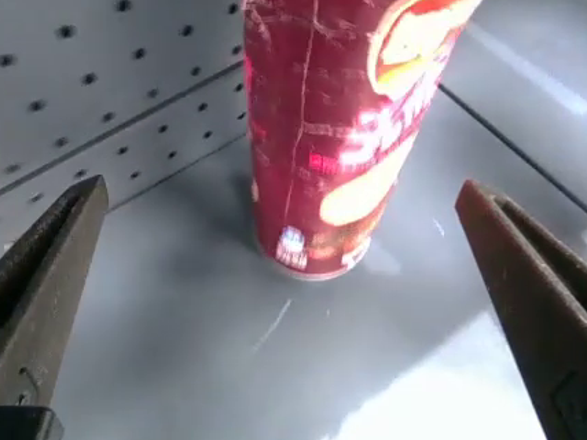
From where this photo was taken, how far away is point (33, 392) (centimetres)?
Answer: 7.8 cm
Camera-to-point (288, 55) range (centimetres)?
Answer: 11.5 cm
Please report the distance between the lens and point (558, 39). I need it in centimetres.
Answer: 35.1 cm
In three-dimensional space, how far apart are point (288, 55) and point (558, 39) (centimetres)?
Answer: 31.9 cm
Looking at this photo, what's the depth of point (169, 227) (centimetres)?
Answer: 25.3 cm
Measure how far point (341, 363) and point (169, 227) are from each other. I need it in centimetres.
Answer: 11.8 cm
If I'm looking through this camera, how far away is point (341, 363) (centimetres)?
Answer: 22.6 cm
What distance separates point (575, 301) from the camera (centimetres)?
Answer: 8.8 cm
